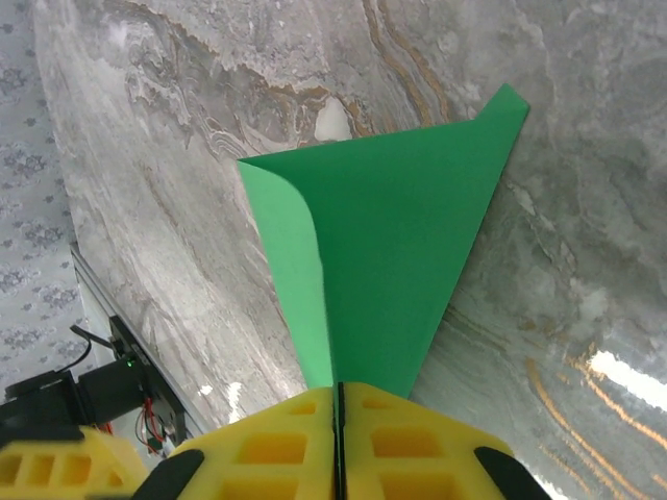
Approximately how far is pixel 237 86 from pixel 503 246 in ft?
0.482

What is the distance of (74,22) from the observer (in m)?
0.350

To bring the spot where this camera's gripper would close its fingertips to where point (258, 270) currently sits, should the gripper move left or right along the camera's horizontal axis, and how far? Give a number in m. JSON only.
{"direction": "left", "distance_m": 0.043}

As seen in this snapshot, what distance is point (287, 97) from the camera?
171 mm

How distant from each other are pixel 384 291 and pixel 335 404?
0.036m

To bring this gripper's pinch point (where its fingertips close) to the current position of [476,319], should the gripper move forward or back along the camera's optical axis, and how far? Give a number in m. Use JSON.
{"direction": "forward", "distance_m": 0.038}

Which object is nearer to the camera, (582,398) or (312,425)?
(312,425)

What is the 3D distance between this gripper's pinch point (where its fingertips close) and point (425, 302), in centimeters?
3.8

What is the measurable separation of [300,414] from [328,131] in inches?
4.47

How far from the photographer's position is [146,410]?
0.488m

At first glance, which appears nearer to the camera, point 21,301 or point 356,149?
point 356,149

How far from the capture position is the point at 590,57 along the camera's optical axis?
0.091 m

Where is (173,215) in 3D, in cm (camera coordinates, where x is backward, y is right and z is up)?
(-30.0, -11.9, 2.6)

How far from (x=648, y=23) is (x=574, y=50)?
14mm

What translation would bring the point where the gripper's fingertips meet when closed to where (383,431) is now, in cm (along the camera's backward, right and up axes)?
(2.3, 0.7, 0.4)

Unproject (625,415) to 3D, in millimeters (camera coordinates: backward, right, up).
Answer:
(-106, 76, -43)

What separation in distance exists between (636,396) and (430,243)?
6.5 cm

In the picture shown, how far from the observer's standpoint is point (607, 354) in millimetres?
105

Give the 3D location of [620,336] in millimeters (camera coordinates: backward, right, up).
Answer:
(-102, 72, -22)

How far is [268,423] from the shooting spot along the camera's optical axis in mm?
73

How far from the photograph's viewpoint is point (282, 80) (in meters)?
0.171

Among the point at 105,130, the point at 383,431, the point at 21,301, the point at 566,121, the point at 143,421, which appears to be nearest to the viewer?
the point at 383,431

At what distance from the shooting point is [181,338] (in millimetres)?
361

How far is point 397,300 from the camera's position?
109 millimetres

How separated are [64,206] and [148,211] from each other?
0.405 meters

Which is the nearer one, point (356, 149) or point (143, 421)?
point (356, 149)

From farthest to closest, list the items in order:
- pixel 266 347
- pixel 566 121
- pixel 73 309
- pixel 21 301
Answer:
pixel 73 309 > pixel 21 301 > pixel 266 347 > pixel 566 121
